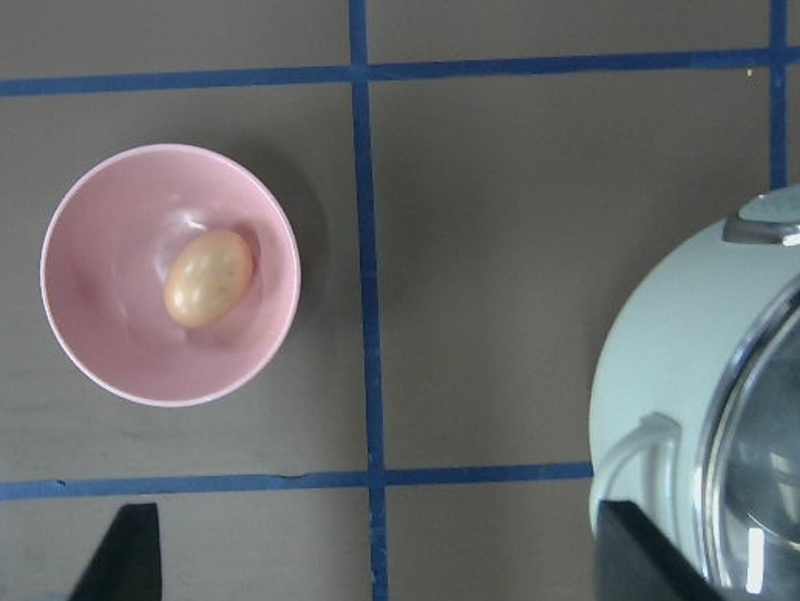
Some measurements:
**Question:** Which direction, right or left, would a robot push the lid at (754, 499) to get it to the egg?
**Answer:** left

**Question:** vertically in the picture, does the lid go down or up to reach the egg?
**Answer:** up

